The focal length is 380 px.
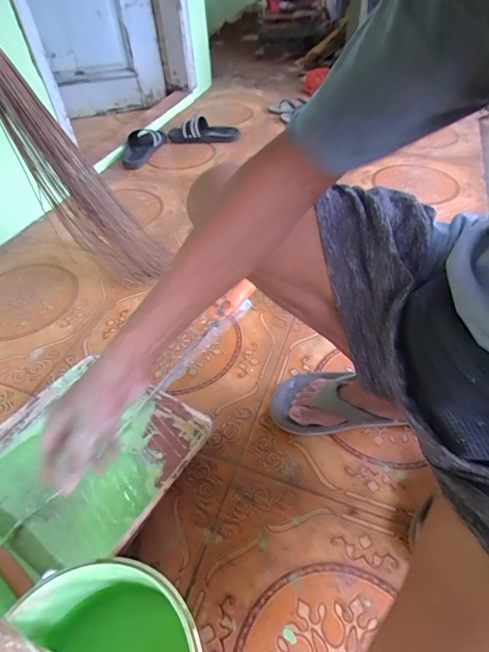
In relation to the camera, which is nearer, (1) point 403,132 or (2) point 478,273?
(1) point 403,132

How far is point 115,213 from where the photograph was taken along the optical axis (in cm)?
97.9

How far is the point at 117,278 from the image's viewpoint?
0.913 meters

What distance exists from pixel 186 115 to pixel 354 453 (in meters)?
1.736

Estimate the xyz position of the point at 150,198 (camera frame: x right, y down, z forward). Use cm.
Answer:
(-28.5, -38.7, 116.4)

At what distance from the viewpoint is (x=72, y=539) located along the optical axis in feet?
1.696

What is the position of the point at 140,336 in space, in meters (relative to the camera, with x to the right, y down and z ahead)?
(-0.091, 0.009, 0.335)

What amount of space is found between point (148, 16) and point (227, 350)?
1579 mm

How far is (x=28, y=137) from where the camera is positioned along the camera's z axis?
0.778m

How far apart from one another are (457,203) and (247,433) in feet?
3.159

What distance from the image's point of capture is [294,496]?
56.0 cm

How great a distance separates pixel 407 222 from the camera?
17.16 inches

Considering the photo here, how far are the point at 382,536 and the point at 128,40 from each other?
77.36 inches

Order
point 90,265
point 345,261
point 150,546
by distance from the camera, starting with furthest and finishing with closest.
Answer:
point 90,265 > point 150,546 > point 345,261

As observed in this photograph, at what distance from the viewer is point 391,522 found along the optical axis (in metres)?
0.533

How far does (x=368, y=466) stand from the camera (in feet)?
1.930

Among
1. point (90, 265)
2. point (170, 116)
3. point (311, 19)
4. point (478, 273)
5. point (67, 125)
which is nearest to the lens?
point (478, 273)

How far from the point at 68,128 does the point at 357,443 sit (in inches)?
44.67

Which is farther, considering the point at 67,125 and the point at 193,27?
the point at 193,27

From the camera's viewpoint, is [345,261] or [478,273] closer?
[478,273]

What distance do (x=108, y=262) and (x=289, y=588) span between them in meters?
0.772

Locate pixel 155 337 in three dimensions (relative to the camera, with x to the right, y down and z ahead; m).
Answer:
(-0.080, 0.010, 0.344)

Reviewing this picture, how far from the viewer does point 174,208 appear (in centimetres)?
113.3
